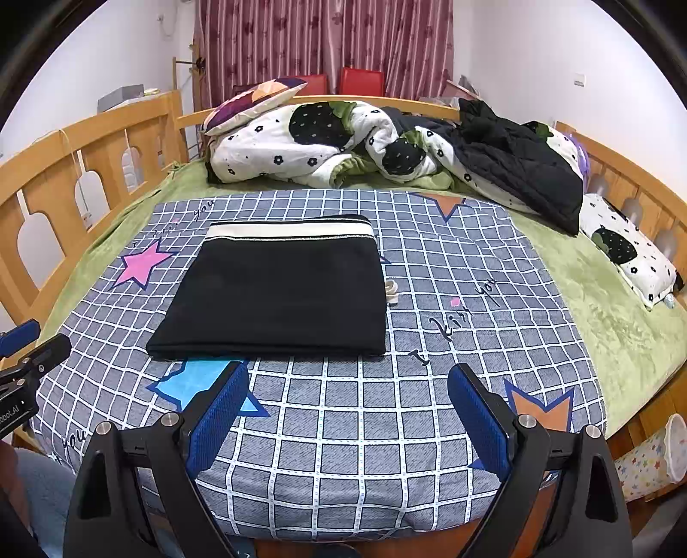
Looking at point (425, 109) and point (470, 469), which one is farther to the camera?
point (425, 109)

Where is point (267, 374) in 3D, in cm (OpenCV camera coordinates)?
(-9.6, 9.8, 29.4)

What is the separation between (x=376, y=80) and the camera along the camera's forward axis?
1.67 metres

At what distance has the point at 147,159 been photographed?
27.97 inches

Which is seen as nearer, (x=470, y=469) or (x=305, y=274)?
(x=470, y=469)

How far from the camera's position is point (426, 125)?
0.79m

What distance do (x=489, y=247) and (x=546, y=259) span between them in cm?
17.2

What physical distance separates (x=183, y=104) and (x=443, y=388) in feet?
8.91

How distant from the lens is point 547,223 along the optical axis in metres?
0.68

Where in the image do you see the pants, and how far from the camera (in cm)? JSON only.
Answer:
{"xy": [279, 292], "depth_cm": 35.1}

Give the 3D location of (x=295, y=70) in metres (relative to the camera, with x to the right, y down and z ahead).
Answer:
(-0.451, -1.898, 1.634)

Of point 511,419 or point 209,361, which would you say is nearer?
point 511,419

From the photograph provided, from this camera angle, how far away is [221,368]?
0.960 ft

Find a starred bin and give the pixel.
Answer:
(652,459)

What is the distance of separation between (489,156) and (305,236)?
69.5 centimetres

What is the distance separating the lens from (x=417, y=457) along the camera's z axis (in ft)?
0.74

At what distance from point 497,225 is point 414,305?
365mm

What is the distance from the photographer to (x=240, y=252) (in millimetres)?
409

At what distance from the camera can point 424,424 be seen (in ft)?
0.83
